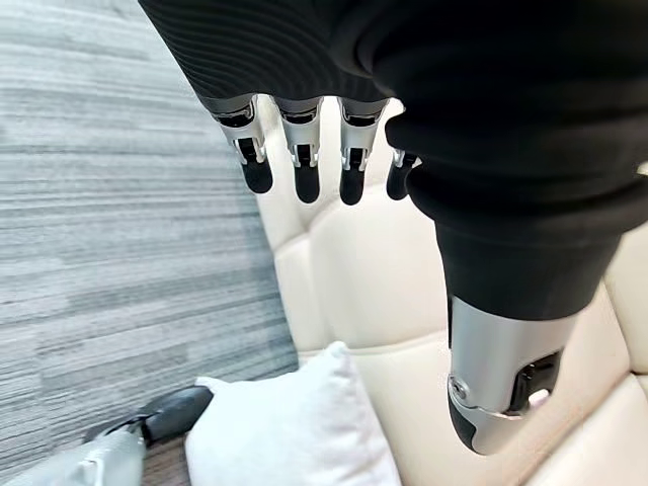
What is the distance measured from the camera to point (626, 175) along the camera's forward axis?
0.144 feet

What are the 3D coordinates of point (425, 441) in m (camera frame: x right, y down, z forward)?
(0.105, 0.200, 0.349)

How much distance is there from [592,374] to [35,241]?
2.980 feet

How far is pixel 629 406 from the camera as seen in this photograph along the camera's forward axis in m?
0.524

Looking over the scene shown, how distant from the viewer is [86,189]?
1.873 feet

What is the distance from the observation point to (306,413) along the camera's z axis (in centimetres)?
32.6

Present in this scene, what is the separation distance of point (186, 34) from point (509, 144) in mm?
71

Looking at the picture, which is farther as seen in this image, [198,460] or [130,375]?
[130,375]

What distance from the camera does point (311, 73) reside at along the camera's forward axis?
0.263 feet

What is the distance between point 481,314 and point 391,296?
1.037 ft

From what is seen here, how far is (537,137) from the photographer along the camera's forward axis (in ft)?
0.139

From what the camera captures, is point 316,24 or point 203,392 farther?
point 203,392

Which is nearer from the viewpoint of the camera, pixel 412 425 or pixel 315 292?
pixel 412 425

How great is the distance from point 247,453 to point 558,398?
1.348 ft

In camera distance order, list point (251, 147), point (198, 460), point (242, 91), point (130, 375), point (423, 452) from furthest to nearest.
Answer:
point (130, 375), point (198, 460), point (423, 452), point (251, 147), point (242, 91)

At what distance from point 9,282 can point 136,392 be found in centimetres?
25.7

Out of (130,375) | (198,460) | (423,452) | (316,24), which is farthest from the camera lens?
(130,375)

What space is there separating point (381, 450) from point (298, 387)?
108 mm

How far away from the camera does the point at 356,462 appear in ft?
1.029

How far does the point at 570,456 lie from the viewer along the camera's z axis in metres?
0.415

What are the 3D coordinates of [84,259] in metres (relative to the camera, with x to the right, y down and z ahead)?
(-0.420, -0.002, 0.540)

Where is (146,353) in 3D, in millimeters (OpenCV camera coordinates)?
(-318, 161, 546)

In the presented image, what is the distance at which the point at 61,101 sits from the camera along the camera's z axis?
23.35 inches
